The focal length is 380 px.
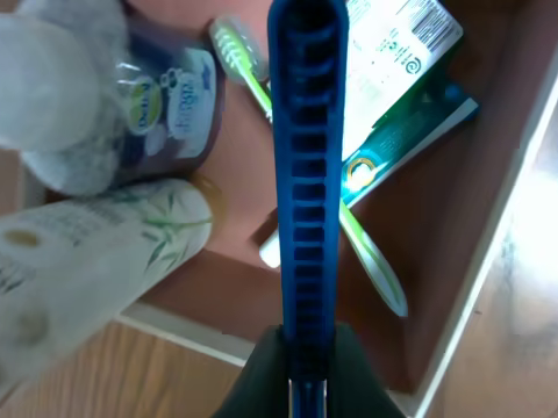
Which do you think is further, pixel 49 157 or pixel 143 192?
pixel 143 192

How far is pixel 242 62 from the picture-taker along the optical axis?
0.200 metres

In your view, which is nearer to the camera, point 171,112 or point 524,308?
point 171,112

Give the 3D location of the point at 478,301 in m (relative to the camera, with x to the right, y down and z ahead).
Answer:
(0.120, 0.056, 0.219)

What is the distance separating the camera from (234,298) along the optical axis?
0.674ft

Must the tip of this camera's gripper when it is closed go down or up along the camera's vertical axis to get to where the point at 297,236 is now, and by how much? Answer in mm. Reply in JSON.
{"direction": "up", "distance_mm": 29}

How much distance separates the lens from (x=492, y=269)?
0.214 m

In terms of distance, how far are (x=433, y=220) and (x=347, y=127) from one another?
77 millimetres

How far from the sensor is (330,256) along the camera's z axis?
73 millimetres

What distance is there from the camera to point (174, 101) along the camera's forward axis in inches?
6.80

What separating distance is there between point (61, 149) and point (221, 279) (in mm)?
116

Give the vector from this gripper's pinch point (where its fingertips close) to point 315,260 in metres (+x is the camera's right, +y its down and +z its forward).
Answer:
(0.003, -0.024, -0.021)

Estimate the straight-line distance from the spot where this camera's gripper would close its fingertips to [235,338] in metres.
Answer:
0.085

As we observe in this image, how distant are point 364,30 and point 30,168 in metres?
0.158

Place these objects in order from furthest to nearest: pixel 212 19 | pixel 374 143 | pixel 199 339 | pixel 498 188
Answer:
pixel 212 19
pixel 374 143
pixel 199 339
pixel 498 188

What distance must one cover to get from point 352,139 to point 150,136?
0.315ft

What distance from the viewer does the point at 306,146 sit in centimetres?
6.4

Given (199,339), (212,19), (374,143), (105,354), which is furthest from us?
(105,354)

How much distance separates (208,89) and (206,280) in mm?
105

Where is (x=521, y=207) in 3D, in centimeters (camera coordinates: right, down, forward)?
(13.6, -0.1, 20.3)

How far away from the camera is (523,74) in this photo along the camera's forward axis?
0.142 metres

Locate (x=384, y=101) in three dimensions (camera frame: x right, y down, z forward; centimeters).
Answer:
(5.2, -5.3, 18.2)

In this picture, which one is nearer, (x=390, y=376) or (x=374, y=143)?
(x=390, y=376)

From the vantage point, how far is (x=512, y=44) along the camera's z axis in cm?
17.6

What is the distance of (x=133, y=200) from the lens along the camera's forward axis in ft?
0.558

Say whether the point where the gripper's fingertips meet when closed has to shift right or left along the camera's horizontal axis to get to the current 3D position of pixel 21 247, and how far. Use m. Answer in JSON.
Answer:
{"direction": "left", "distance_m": 0.086}
